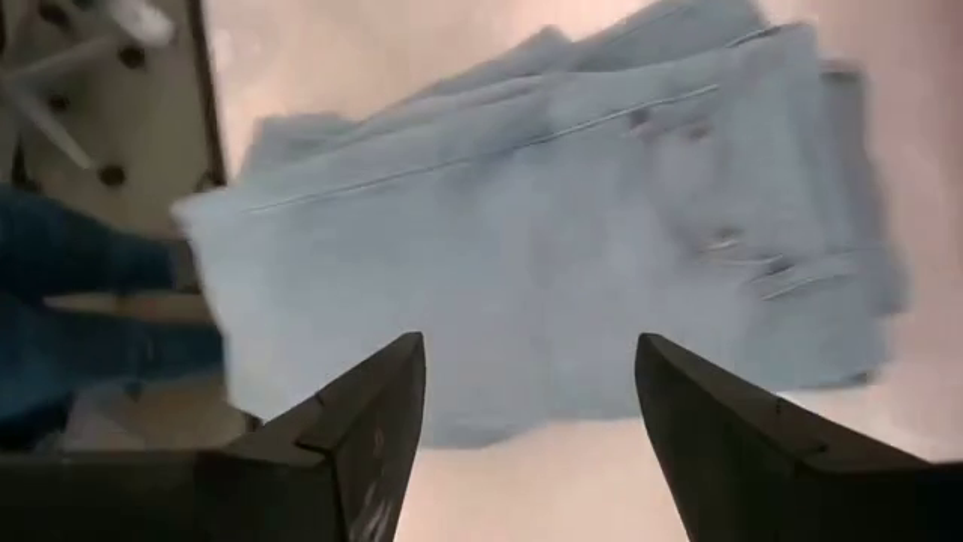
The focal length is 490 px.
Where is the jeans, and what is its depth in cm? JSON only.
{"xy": [557, 228], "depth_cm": 34.8}
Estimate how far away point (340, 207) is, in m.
0.369
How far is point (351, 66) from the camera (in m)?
0.432
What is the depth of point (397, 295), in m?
0.371
